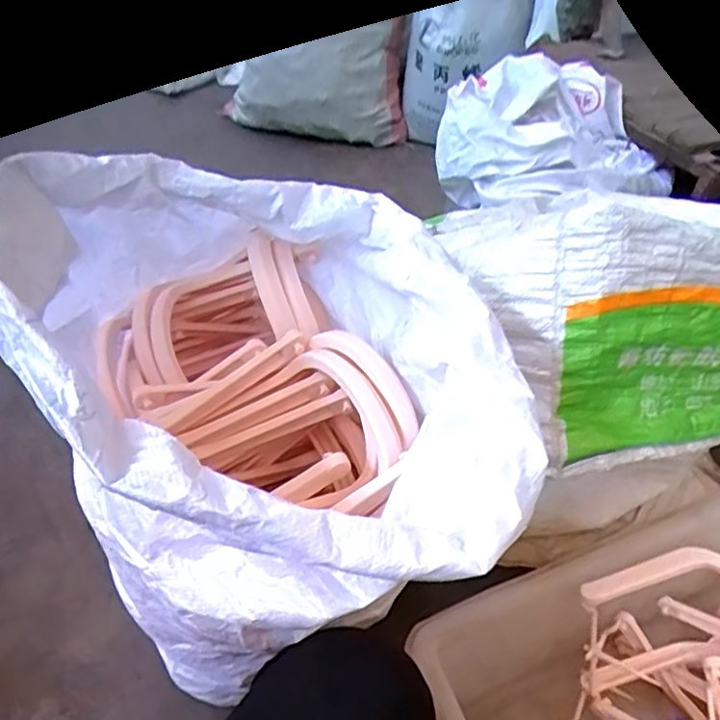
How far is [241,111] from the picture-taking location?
1571 millimetres

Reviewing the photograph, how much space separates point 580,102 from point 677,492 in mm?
696

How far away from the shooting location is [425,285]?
0.48 metres

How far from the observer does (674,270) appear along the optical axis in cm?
54.5

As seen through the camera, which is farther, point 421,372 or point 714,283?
point 714,283

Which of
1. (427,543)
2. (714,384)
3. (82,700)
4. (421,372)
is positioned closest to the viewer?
(427,543)

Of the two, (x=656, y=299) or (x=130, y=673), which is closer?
(x=656, y=299)

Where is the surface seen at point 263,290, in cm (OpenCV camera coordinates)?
(-11.1, -8.0, 68.1)

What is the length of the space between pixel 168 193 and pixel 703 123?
3.019 ft

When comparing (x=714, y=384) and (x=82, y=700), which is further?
(x=82, y=700)

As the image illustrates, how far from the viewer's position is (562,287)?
21.81 inches

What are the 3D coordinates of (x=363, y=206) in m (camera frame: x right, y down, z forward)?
(0.003, -0.142, 0.548)

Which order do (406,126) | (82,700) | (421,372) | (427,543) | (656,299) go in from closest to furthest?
(427,543) → (421,372) → (656,299) → (82,700) → (406,126)

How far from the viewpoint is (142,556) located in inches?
15.57

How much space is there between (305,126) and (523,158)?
90.2 cm

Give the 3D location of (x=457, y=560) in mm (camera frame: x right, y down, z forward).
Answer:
(53, 109, 321)

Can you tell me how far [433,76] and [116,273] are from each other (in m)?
1.60

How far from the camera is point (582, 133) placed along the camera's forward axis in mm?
1042

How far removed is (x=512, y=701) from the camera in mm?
758

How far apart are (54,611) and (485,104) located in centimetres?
110.4

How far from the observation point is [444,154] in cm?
113.7

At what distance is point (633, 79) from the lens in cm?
112.2

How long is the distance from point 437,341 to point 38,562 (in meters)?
0.76
